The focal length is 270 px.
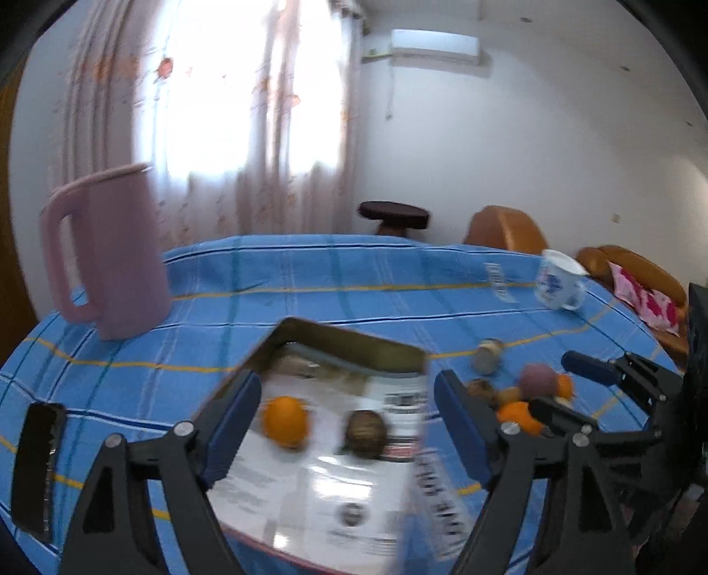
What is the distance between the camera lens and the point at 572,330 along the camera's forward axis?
0.363m

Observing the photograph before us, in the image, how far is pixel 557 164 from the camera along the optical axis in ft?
5.632

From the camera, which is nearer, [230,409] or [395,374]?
[230,409]

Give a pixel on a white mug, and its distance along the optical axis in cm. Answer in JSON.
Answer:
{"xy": [559, 285], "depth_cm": 40.0}

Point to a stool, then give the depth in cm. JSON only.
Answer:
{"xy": [393, 214], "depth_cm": 199.4}

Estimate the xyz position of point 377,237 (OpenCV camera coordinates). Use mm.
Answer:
(55, -115, 466)

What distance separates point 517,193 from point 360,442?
2.674 meters

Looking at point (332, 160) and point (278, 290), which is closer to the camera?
point (278, 290)

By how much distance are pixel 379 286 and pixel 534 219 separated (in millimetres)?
2511

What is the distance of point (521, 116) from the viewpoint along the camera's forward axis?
5.401ft

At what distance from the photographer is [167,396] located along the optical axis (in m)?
0.203

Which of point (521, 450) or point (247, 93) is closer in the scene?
point (521, 450)

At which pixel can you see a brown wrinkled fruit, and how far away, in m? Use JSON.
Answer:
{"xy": [365, 431], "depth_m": 0.180}

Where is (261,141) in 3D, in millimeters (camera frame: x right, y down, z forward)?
(-425, -809, 1140)

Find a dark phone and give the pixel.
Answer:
(37,465)

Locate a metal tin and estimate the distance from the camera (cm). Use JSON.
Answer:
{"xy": [354, 344], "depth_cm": 26.1}

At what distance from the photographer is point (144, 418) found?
0.175m

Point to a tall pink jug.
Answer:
[109, 257]

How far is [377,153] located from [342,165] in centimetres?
44.9

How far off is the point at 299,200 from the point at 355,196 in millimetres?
980

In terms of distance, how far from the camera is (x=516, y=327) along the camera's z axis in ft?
1.176

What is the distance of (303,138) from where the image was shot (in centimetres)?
155.6

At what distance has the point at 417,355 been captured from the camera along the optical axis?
0.241 meters
